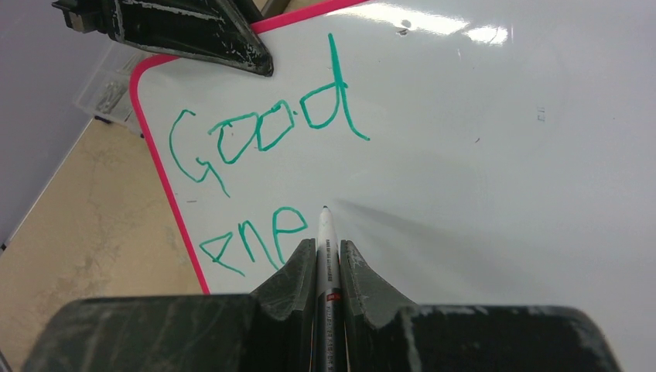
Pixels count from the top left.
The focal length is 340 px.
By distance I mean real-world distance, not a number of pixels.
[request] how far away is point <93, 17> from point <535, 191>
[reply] roughly 0.25 m
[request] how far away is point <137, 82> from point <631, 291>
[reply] roughly 0.32 m
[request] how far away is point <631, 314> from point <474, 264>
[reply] roughly 0.08 m
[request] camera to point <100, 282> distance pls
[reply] Close to 0.43 m.
